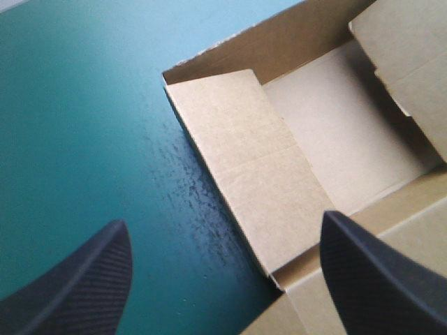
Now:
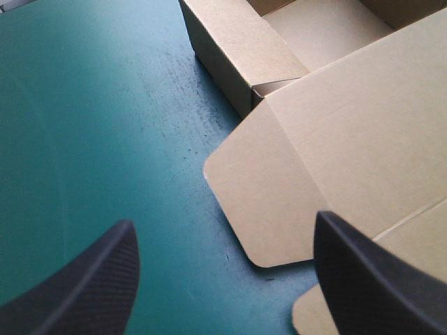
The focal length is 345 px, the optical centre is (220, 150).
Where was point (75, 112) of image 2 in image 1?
[23, 236]
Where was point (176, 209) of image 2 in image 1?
out of view
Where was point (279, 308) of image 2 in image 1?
out of view
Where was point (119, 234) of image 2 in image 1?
on the gripper
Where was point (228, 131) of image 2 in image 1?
[234, 272]
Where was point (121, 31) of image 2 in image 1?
[79, 98]
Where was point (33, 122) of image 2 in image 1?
out of view
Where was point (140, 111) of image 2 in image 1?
hidden
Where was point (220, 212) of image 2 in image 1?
out of view
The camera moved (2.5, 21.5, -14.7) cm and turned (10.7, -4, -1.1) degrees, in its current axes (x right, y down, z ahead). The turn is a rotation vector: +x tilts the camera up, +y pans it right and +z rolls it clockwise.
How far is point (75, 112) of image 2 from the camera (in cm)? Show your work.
Match in image 1: (23, 236)
Lens distortion: small
With the camera's turn undone = (23, 236) rotated by (-10.7, 4, 1.1) degrees = (40, 300)
Shift in y = 300 − 112 = 188 px
Pixels from centre = 300 − 150 = 150 px
Depth = (focal length × move down − pixels from centre × move ahead) ÷ shift = (345 × 21.5 − 150 × (-14.7)) ÷ 188 = (7417.5 − (-2205)) ÷ 188 = 9622.5 ÷ 188 = 51.2 cm
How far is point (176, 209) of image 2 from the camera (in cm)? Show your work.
Match in image 1: out of view, so can't triangulate
Depth ≈ 42.4 cm
